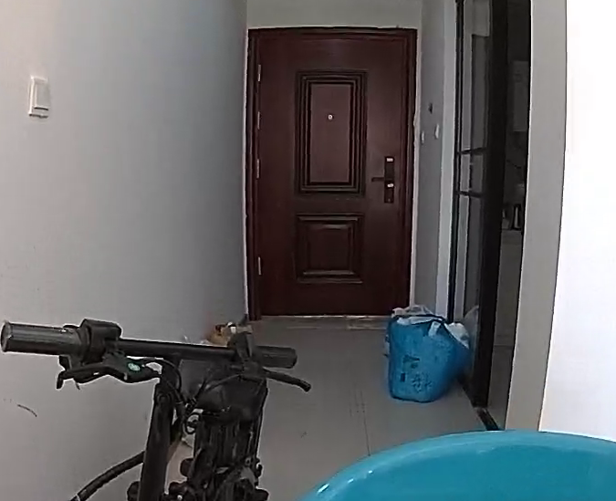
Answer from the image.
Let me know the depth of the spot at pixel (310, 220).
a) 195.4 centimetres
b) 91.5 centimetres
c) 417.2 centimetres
c

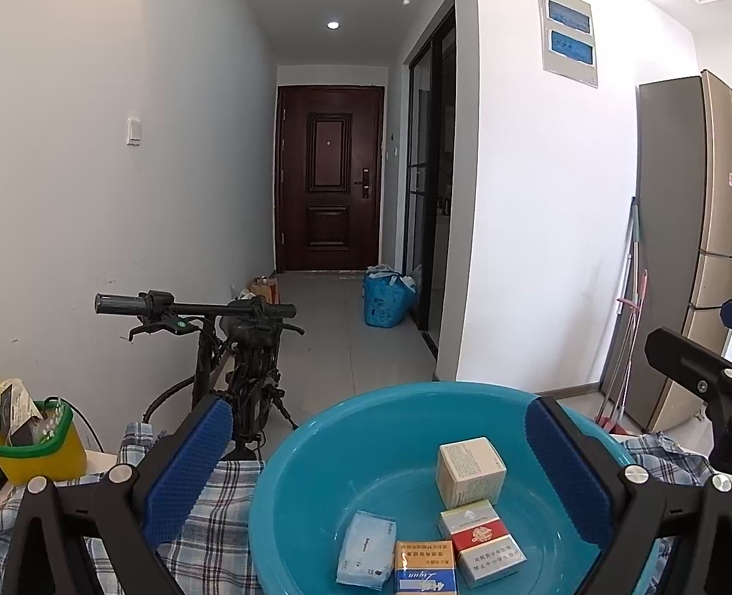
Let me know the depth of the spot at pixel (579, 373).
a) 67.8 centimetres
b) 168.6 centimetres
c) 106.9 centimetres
b

